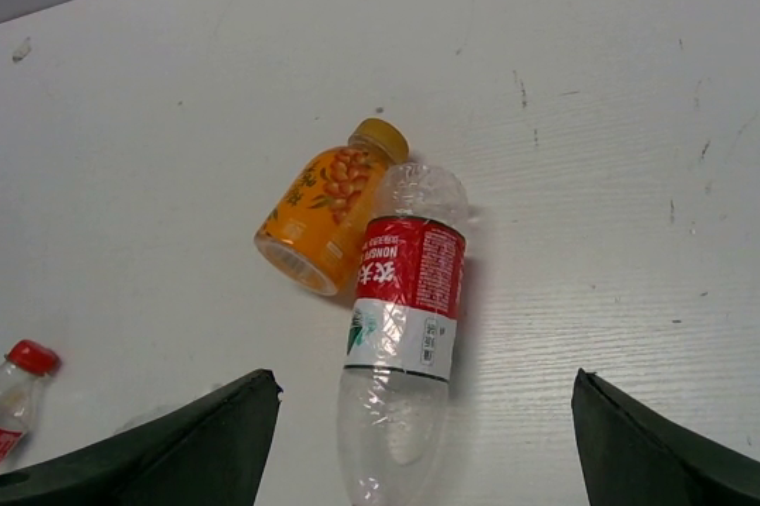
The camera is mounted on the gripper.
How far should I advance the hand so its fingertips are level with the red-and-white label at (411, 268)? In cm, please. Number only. 14
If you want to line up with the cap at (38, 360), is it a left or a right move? left
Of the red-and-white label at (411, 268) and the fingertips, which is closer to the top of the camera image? The red-and-white label at (411, 268).
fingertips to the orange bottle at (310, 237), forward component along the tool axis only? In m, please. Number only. 0.17
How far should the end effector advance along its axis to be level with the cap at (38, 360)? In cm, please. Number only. 18
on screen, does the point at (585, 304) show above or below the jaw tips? Above.
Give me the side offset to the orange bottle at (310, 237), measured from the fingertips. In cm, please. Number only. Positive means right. -8
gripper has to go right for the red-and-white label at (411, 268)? No.
